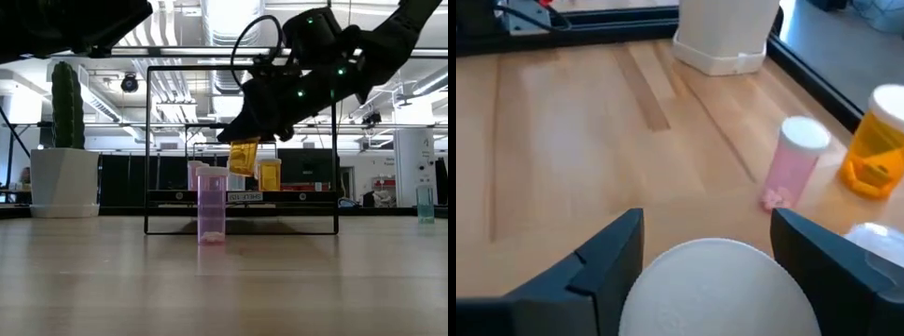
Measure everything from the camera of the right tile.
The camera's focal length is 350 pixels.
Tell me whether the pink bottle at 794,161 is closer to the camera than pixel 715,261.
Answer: No.
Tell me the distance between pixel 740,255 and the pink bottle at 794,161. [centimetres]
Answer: 12.5 centimetres.
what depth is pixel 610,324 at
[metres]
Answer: 0.068 metres.
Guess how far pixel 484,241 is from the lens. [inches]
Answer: 9.6 inches.
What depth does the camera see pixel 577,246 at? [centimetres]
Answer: 19.3 centimetres.
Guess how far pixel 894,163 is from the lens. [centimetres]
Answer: 21.3 centimetres.
